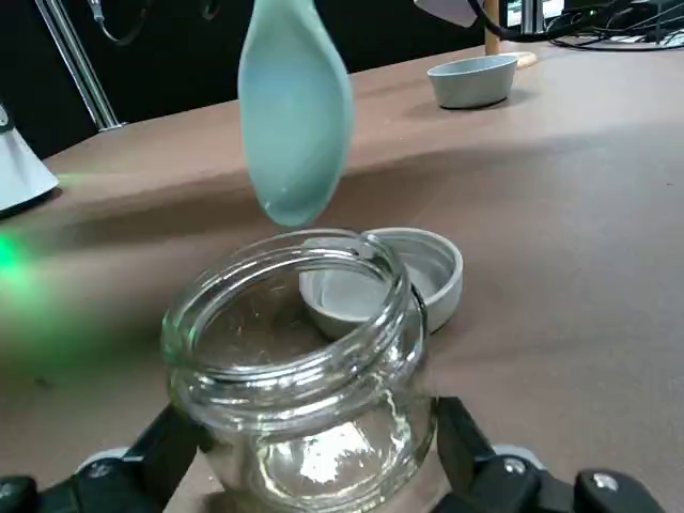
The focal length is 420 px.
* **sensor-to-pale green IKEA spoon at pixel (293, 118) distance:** 21.5 centimetres.
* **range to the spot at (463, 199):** 31.6 centimetres.
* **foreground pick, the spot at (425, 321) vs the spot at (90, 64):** The spot at (425, 321).
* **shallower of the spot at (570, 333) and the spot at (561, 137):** The spot at (570, 333).
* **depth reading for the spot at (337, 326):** 18.9 centimetres.
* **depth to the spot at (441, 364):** 18.0 centimetres.
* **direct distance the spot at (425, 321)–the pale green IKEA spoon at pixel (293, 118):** 12.4 centimetres.
